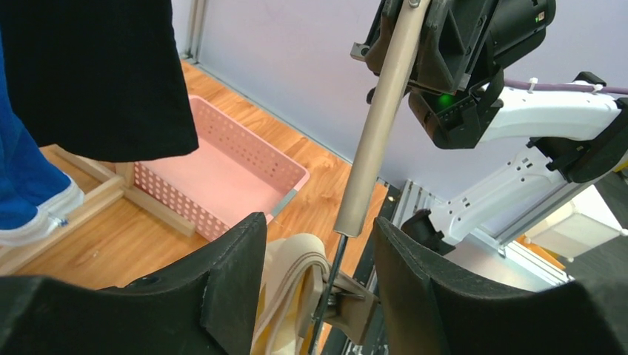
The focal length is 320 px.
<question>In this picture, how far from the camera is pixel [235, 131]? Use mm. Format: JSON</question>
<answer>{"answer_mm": 644}</answer>
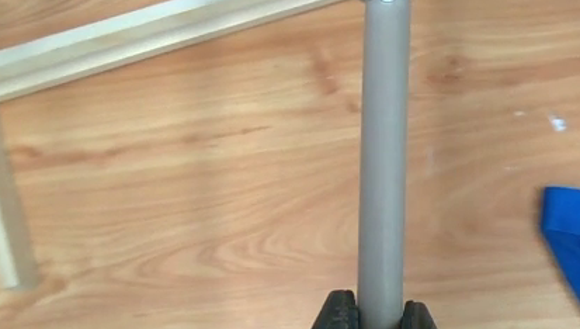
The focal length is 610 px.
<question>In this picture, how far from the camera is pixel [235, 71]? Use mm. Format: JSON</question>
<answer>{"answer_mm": 444}</answer>
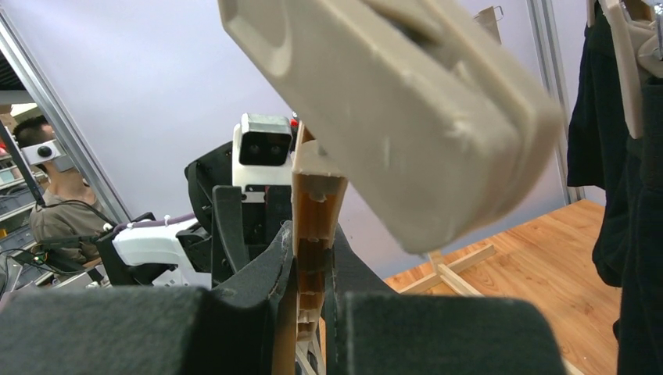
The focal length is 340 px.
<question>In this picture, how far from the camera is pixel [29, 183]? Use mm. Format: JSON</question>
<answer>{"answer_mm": 631}</answer>
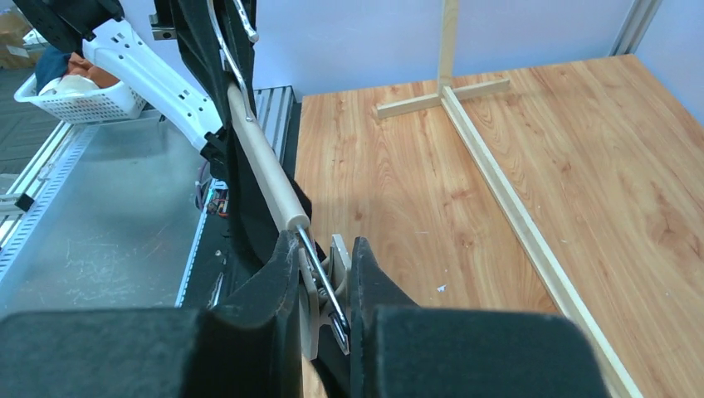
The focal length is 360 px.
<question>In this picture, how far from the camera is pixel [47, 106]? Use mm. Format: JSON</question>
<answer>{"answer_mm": 785}</answer>
